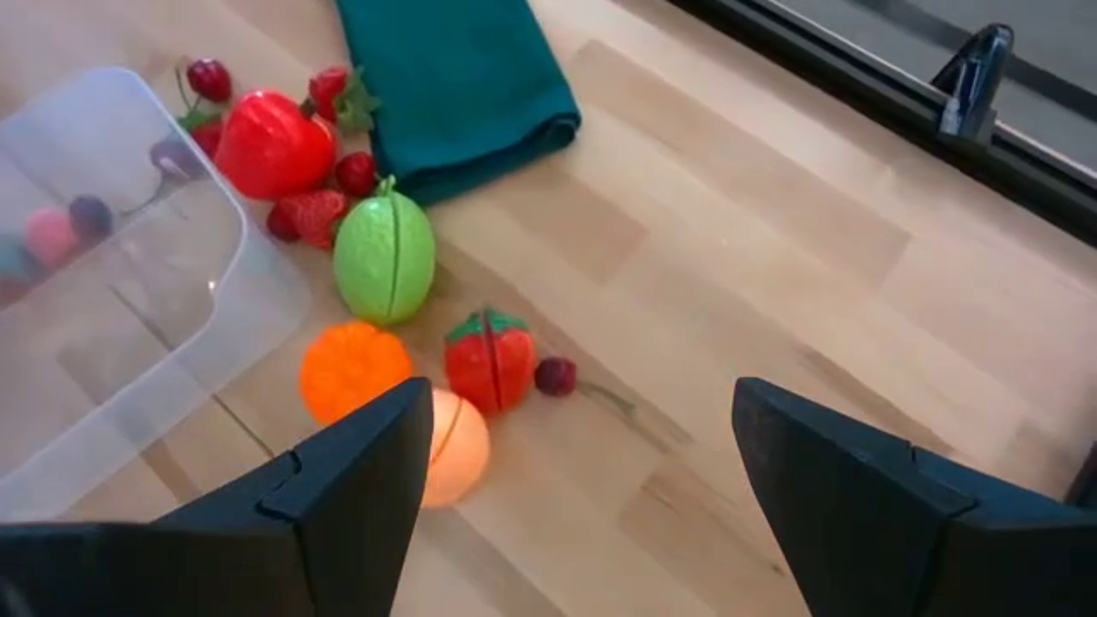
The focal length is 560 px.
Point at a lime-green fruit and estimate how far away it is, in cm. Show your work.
Pixel: (386, 237)
Endpoints: (345, 298), (426, 217)
Apparent size = sqrt((426 - 345)**2 + (298 - 217)**2) = 115 px
True size ~ 5.6 cm
Distance = focal length * true size / apparent size = 560 * 5.6 / 115 = 27.3 cm
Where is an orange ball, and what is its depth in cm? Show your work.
Pixel: (355, 365)
Endpoints: (301, 394), (394, 337)
Apparent size = sqrt((394 - 301)**2 + (394 - 337)**2) = 109 px
True size ~ 4.9 cm
Distance = focal length * true size / apparent size = 560 * 4.9 / 109 = 25.2 cm
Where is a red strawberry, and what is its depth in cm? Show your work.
Pixel: (317, 208)
Endpoints: (300, 234), (319, 190)
Apparent size = sqrt((319 - 300)**2 + (234 - 190)**2) = 48 px
True size ~ 2.5 cm
Distance = focal length * true size / apparent size = 560 * 2.5 / 48 = 29.2 cm
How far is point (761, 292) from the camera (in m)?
0.294
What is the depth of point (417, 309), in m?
0.279
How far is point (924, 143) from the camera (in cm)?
31.4
